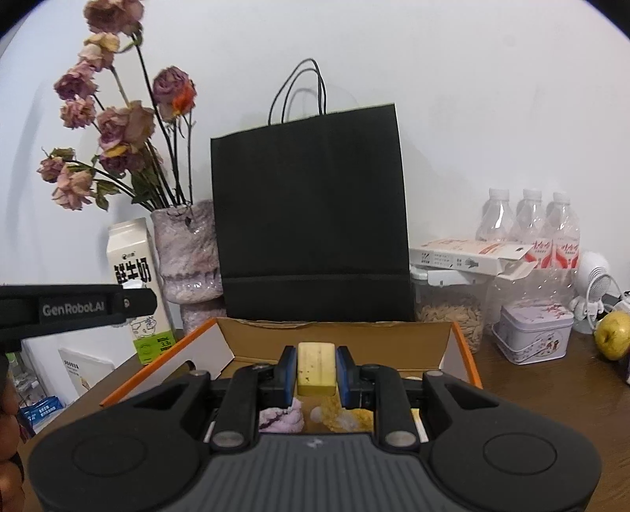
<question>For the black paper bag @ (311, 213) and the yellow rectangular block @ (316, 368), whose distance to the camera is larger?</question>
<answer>the black paper bag</answer>
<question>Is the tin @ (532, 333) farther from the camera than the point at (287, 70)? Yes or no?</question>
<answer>no</answer>
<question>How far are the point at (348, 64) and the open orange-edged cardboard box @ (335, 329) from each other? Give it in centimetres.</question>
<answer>40.6 cm</answer>
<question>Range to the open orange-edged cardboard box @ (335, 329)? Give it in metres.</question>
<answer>0.361 m</answer>
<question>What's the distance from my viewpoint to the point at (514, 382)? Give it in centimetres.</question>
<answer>28.3 cm</answer>
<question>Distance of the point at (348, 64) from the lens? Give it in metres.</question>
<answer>0.368 m</answer>
